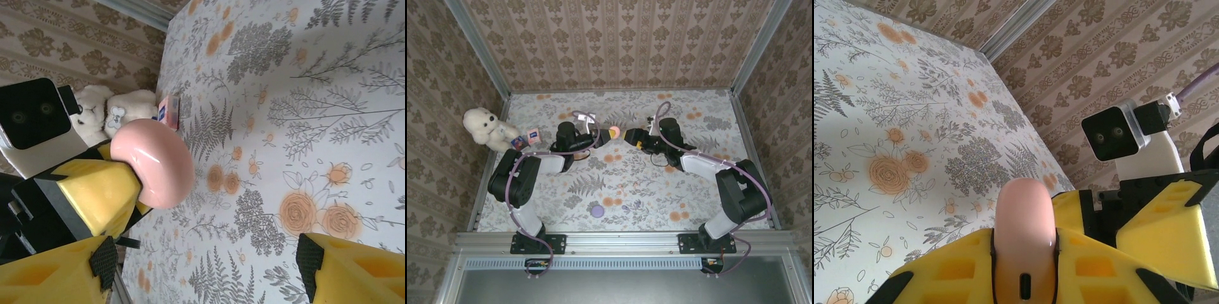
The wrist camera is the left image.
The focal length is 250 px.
sideways + vertical offset from gripper axis to the case at [155, 165]
1) 2.3 cm right, 1.9 cm up
2) 2.3 cm left, 1.9 cm up
2

please estimate depth for the case at [155, 165]
1) 5.9 cm
2) 11.2 cm
3) 40.8 cm
4) 21.4 cm
2

